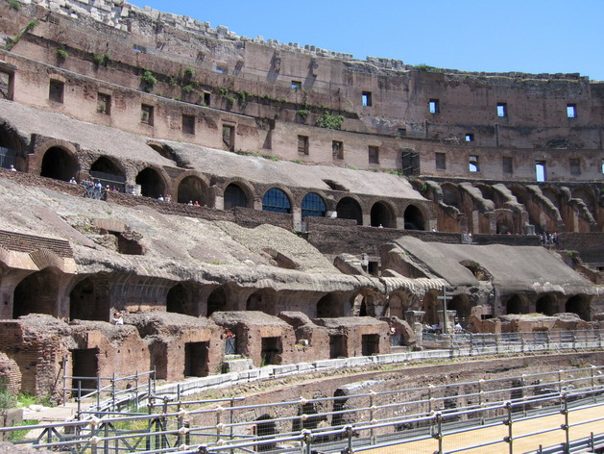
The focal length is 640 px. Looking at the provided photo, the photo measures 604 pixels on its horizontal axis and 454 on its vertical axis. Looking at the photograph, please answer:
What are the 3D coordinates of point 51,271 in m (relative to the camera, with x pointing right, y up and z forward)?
(-7.25, -1.29, 18.57)

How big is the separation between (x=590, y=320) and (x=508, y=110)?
32524mm

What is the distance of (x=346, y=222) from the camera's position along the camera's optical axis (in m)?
41.0

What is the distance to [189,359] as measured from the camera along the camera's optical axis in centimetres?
2000

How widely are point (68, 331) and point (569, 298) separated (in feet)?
109

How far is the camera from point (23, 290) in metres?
19.6

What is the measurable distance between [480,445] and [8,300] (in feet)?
43.3

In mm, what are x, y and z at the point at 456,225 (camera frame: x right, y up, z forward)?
(11804, 110, 49071)

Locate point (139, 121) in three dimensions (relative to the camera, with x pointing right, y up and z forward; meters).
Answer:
(-10.85, 7.03, 42.96)

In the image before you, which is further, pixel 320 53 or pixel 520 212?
pixel 320 53

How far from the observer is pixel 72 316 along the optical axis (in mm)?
20947

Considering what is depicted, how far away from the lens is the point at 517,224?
51.5m

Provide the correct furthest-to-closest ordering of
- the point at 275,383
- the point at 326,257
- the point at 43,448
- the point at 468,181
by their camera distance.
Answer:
1. the point at 468,181
2. the point at 326,257
3. the point at 275,383
4. the point at 43,448

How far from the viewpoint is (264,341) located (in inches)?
893

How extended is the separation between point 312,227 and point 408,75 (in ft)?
103

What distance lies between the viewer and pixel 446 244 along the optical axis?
1660 inches

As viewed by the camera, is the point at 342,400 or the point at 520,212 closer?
the point at 342,400

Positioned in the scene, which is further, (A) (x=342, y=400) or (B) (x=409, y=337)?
(B) (x=409, y=337)

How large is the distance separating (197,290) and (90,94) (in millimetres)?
21996

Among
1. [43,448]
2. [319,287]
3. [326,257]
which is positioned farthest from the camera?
[326,257]

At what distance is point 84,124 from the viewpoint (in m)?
39.0

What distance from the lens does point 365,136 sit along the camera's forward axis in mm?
55598

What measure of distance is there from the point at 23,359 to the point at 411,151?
46.3m
